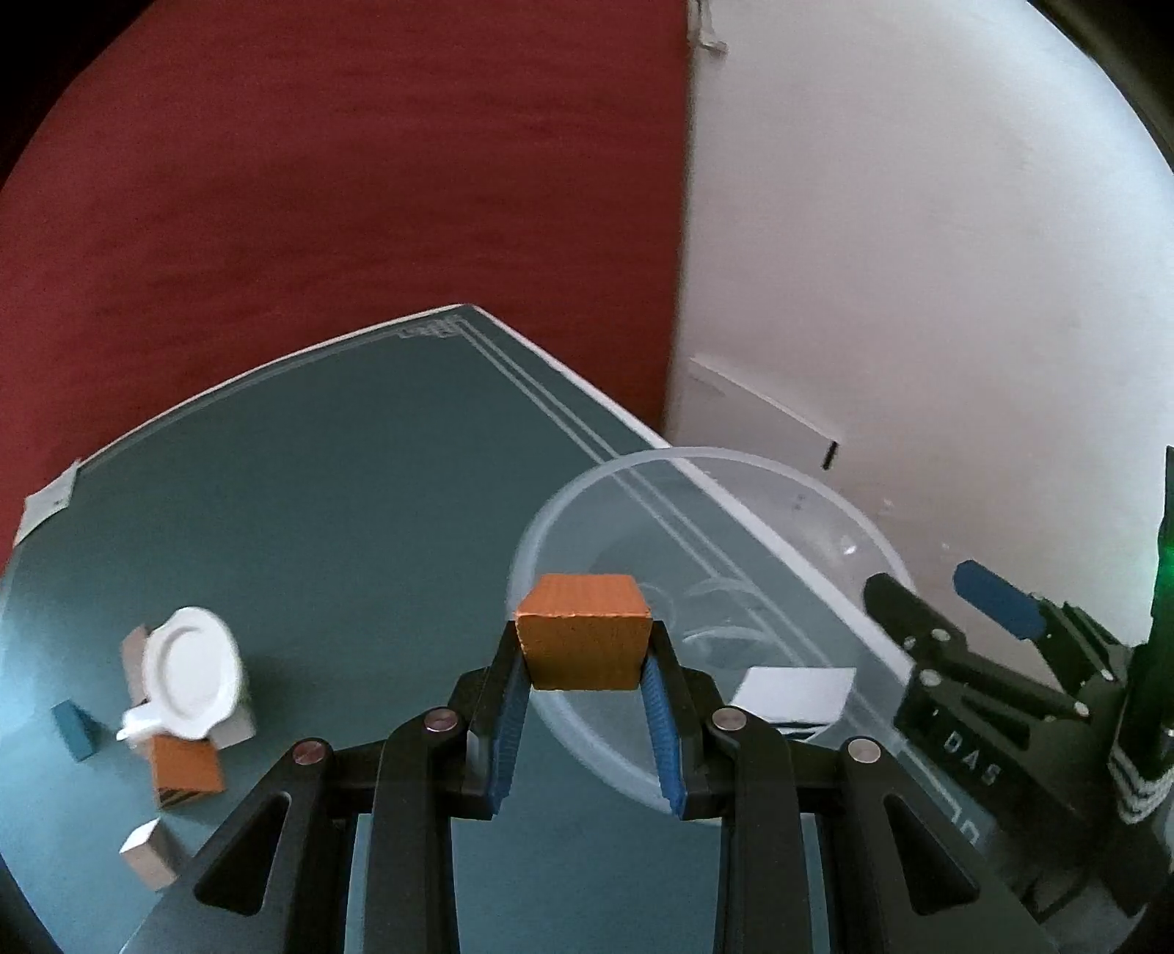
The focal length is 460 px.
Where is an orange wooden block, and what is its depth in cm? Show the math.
Location: (585, 641)
Edges: (516, 632), (651, 632)
Apparent size = 651 - 516 = 135 px
Real size ~ 3.1 cm
Depth = focal length * real size / apparent size = 460 * 3.1 / 135 = 10.6 cm
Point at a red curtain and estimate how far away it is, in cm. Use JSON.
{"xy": [352, 183], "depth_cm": 41.6}
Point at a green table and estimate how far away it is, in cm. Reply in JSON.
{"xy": [330, 478], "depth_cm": 30.4}
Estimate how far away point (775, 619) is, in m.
0.233
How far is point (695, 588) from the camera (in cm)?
24.8
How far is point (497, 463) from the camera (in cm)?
32.0
